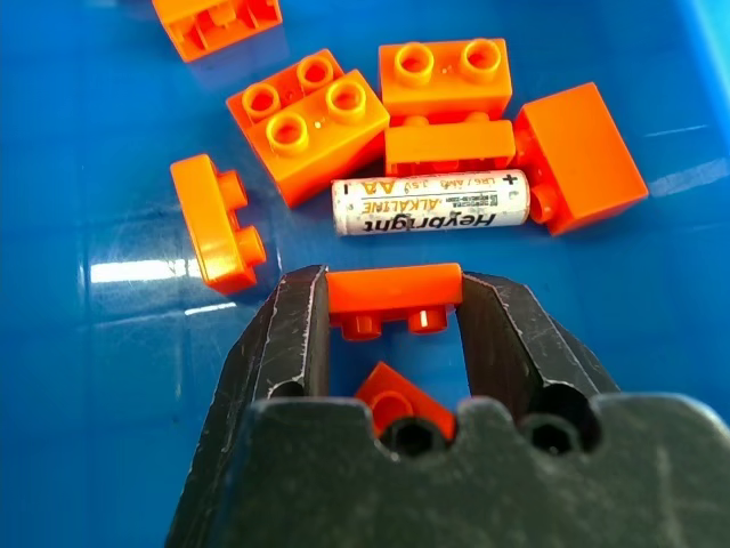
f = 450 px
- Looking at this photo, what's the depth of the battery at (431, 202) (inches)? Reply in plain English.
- In this image, the depth of the battery at (431, 202) is roughly 4.1in.
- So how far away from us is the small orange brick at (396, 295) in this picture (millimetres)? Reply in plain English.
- Seen from the camera, the small orange brick at (396, 295) lies at a depth of 100mm.
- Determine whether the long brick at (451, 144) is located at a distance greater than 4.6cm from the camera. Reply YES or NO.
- YES
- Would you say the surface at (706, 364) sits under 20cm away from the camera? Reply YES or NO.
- YES
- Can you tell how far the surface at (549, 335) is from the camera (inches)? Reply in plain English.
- In this image, the depth of the surface at (549, 335) is roughly 2.9in.
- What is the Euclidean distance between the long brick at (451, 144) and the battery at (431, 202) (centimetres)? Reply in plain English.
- The 3D distance between the long brick at (451, 144) and the battery at (431, 202) comes to 1.5cm.
